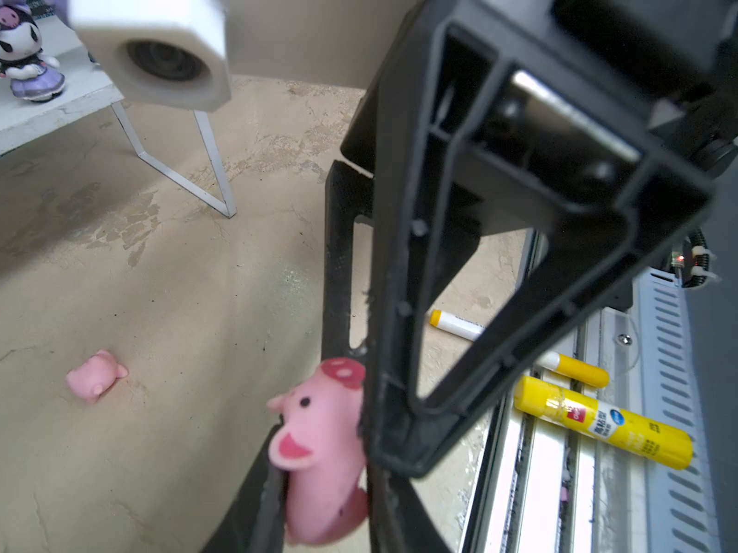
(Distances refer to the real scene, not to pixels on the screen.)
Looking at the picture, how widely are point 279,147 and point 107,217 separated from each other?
0.238m

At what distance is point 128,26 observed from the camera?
0.197ft

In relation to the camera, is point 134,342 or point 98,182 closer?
point 134,342

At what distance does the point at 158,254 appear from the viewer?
1.035ft

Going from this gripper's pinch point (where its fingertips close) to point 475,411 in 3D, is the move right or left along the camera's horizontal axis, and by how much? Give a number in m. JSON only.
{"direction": "right", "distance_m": 0.035}

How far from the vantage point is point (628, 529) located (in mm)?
228

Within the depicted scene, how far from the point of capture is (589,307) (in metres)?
0.068

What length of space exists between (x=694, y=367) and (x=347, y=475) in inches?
13.77

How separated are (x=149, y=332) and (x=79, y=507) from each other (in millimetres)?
124

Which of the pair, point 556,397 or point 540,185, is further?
point 556,397

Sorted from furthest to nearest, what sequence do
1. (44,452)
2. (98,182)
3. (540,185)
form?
(98,182), (44,452), (540,185)

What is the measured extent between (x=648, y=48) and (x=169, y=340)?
1.056 ft

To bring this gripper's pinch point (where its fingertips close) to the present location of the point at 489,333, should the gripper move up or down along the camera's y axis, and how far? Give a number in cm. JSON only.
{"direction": "up", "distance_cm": 3.6}

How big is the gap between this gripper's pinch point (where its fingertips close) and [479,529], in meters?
0.184

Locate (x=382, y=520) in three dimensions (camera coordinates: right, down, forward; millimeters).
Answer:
(2, 48, 68)

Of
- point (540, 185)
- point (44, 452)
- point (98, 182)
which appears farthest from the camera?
point (98, 182)

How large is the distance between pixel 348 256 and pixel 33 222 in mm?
456

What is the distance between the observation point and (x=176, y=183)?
0.381m

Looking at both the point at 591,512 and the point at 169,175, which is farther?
the point at 169,175

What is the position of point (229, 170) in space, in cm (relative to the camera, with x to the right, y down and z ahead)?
(-19.5, -13.7, 40.4)

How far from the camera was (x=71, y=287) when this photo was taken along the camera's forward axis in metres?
0.284

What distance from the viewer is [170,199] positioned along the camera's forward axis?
1.194ft

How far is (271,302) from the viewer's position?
296mm

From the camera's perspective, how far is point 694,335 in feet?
1.033

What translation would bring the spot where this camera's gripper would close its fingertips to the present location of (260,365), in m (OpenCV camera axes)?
(-0.082, 0.023, 0.166)

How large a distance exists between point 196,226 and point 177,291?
0.086 metres

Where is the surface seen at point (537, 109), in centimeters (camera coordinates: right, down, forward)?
(2.8, -2.7, 5.7)
